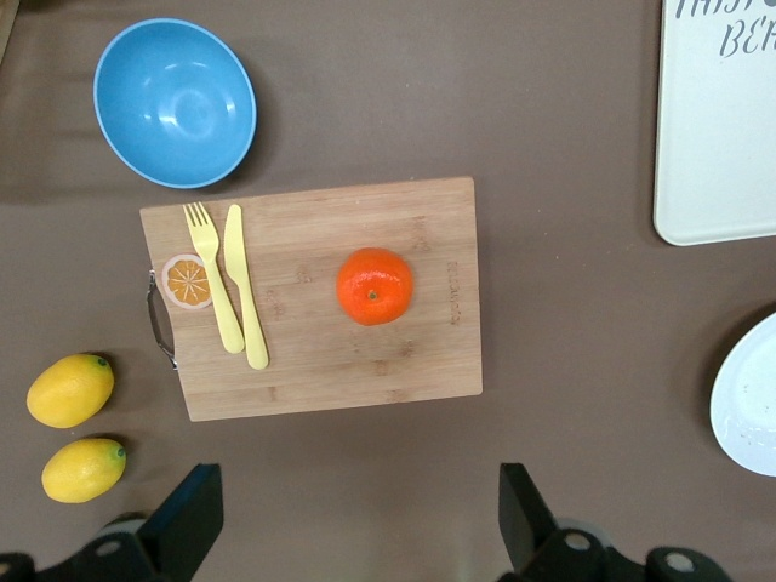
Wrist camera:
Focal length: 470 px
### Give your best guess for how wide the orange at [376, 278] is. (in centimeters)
7.1 centimeters

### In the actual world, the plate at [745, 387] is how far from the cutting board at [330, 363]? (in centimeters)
48.0 centimeters

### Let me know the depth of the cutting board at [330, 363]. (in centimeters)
50.9 centimeters

